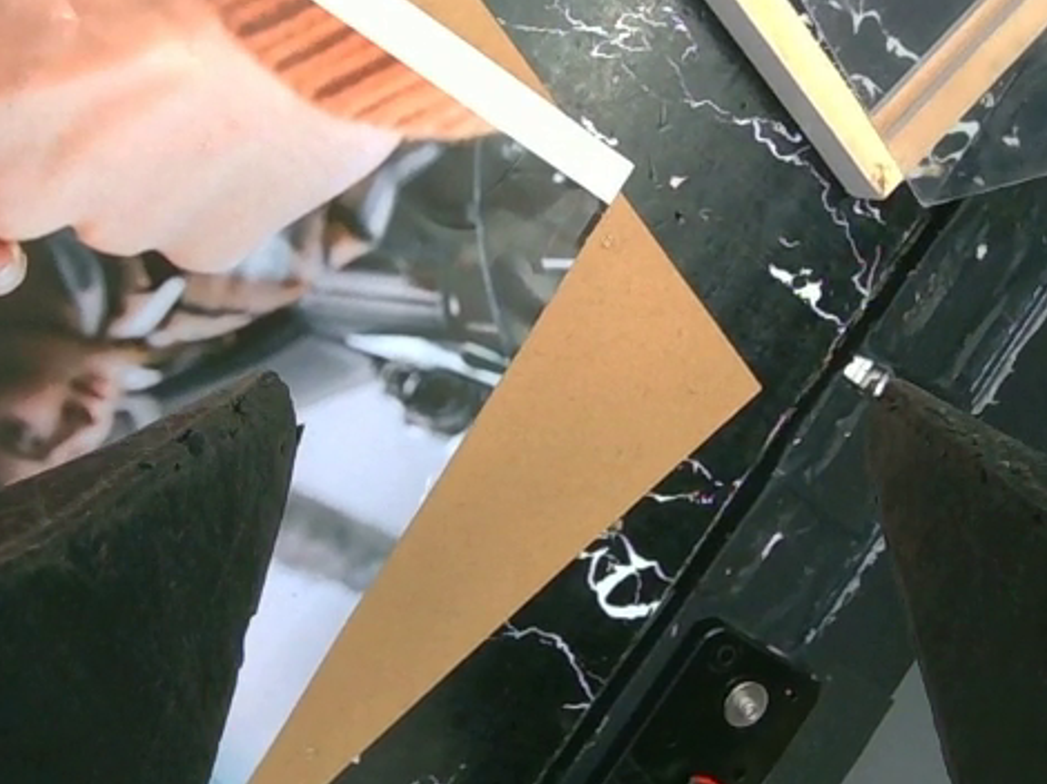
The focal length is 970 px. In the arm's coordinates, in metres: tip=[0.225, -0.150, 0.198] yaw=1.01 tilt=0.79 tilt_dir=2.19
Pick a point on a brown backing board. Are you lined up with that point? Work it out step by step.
Brown backing board: pixel (566, 451)
Spot straight below the gripper: (388, 246)
Offset right in the picture ~ 0.061 m
Offset up in the picture ~ -0.077 m
Picture right, in the arm's axes = (cos(yaw), sin(yaw)) = (cos(1.01), sin(1.01)) = (0.532, 0.847)
Picture up, in the arm's axes = (-sin(yaw), cos(yaw)) = (-0.847, 0.532)
Move = offset right * picture right + offset up * picture up = 0.061 * (0.532, 0.847) + (-0.077) * (-0.847, 0.532) = (0.098, 0.011) m
Goal = tip + move = (0.225, -0.150) + (0.098, 0.011) = (0.323, -0.139) m
Length of the move = sqrt(0.098**2 + 0.011**2) = 0.099 m
Lined up (within 0.02 m)? 0.099 >= 0.02, so no
